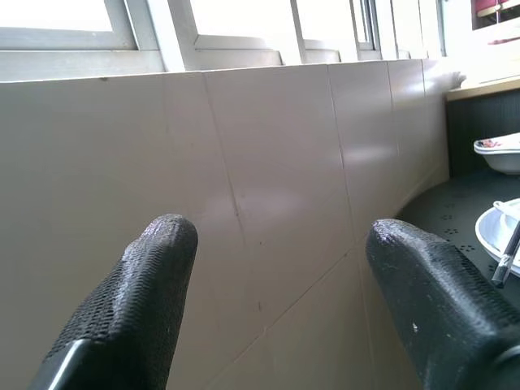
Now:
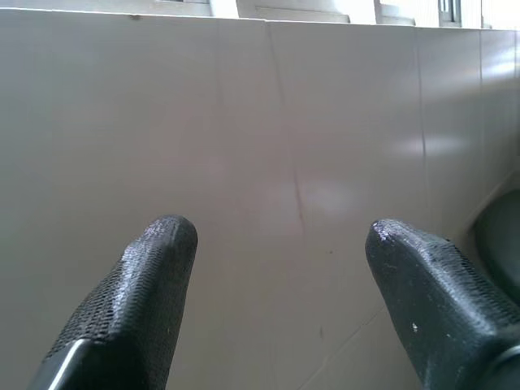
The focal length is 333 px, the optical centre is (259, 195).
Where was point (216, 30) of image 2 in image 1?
[163, 83]
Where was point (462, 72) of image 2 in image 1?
[374, 96]
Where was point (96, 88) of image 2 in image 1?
[78, 130]
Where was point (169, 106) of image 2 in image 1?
[130, 139]
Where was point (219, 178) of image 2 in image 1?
[171, 190]
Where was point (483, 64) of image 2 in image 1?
[393, 88]
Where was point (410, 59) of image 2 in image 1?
[325, 90]
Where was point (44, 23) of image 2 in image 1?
[42, 90]
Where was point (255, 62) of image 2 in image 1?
[194, 103]
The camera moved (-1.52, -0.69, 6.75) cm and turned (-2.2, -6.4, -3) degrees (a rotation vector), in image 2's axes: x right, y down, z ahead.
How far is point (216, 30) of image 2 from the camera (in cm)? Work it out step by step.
In image 1: (163, 83)
Lens distortion: small
With the camera's turn undone = (163, 83) rotated by (2.2, 6.4, 3) degrees = (207, 68)
Disparity in y = 68 - 30 = 38 px
Pixels from centre = 68 - 195 = -127 px
Depth = (focal length * move down - pixels from centre * move ahead) / disparity = (333 * (-0.69) - (-127) * 6.75) / 38 = (-229.77 - (-857.25)) / 38 = 627.48 / 38 = 16.5 cm
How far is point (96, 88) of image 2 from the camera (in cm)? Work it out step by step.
In image 1: (78, 130)
Lens distortion: small
With the camera's turn undone = (78, 130) rotated by (2.2, 6.4, 3) degrees = (126, 112)
Disparity in x = 126 - 96 = 30 px
Pixels from centre = 126 - 259 = -133 px
Depth = (focal length * move right - pixels from centre * move ahead) / disparity = (333 * (-1.52) - (-133) * 6.75) / 30 = (-506.16 - (-897.75)) / 30 = 391.59 / 30 = 13.1 cm
